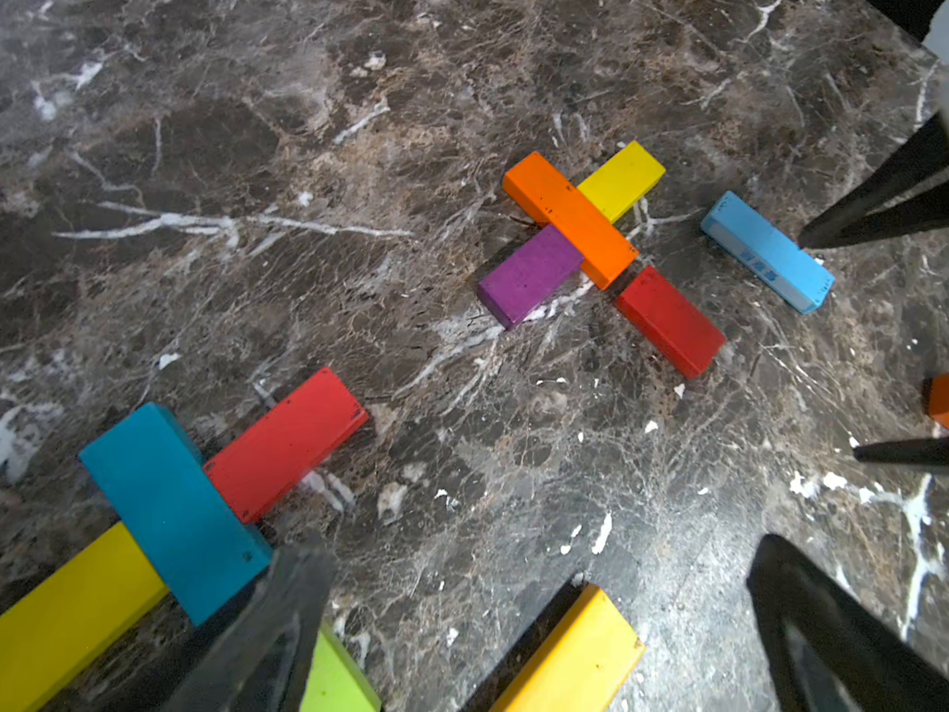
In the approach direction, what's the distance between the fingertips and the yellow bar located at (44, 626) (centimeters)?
Estimated 2.9cm.
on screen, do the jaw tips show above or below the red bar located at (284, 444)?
The jaw tips appear below the red bar located at (284, 444) in the picture.
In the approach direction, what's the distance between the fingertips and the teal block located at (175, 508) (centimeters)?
Estimated 6.1cm.
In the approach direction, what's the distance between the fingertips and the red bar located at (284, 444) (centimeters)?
Estimated 8.4cm.
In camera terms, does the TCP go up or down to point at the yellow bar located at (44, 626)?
Direction: down.
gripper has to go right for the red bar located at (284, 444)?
no
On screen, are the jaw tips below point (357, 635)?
No.
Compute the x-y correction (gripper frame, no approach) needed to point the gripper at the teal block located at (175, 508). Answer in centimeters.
It's 14.1cm to the left and 6.0cm down.
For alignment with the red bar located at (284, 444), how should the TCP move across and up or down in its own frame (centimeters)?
Shift 10.6cm to the left and 5.0cm down.
